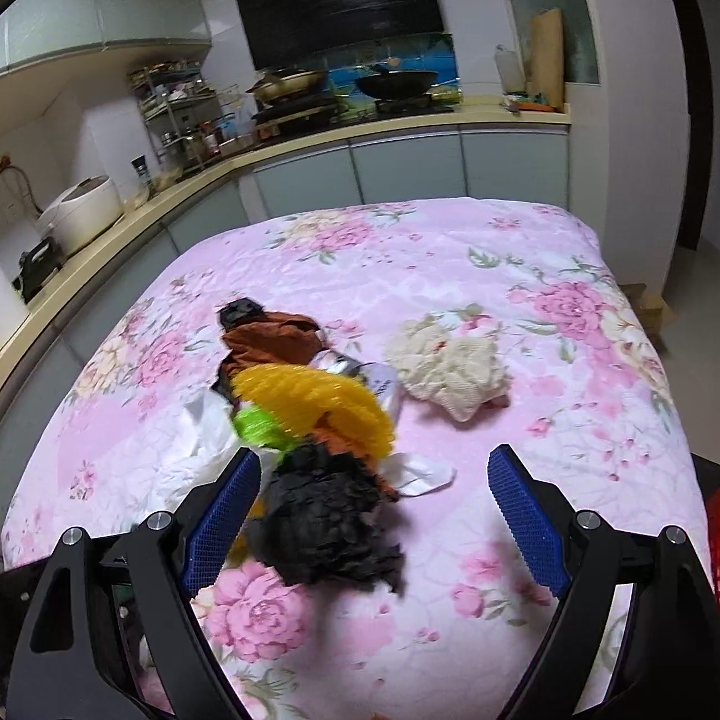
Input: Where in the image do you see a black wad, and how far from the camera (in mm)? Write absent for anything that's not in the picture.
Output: 328,521, 129 millimetres
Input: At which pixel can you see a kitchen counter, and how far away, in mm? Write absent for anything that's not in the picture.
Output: 109,242, 537 millimetres
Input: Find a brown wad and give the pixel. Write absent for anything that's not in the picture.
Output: 272,338
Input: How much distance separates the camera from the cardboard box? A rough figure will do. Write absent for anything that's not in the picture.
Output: 848 millimetres.
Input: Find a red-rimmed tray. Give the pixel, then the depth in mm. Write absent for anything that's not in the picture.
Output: absent
